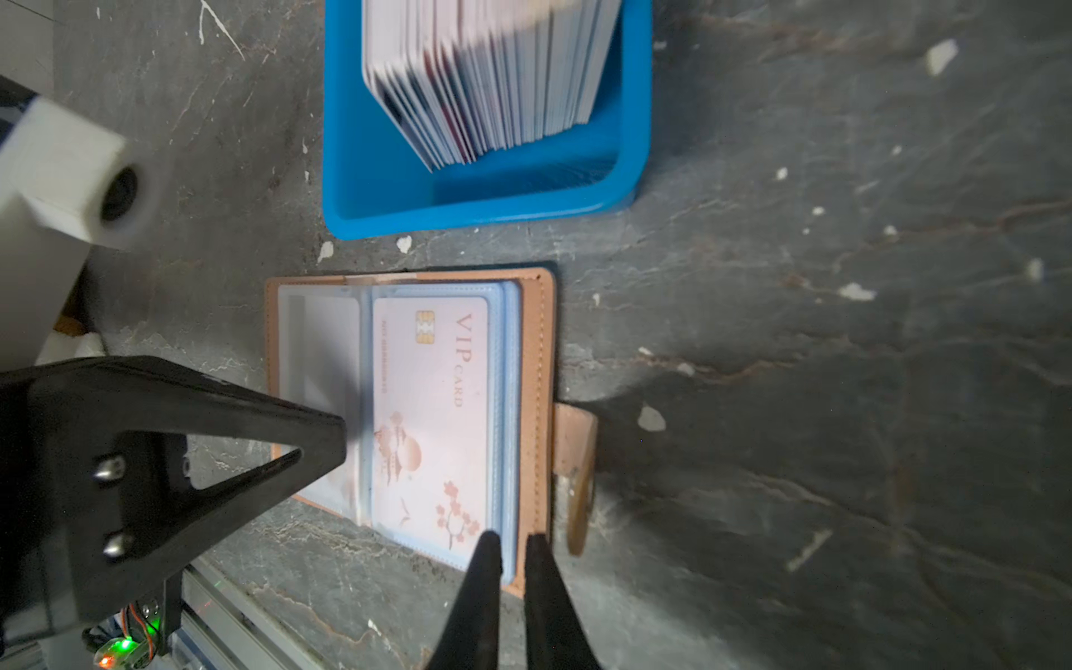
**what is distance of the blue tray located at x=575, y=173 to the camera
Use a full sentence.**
The camera sees the blue tray located at x=575, y=173 at a depth of 12 centimetres.

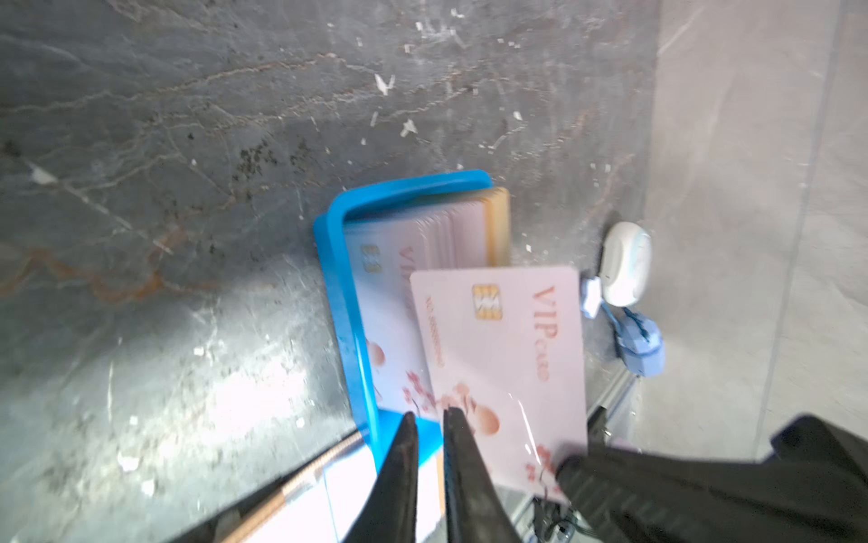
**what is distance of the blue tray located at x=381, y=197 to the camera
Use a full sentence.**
The camera sees the blue tray located at x=381, y=197 at a depth of 12 centimetres.

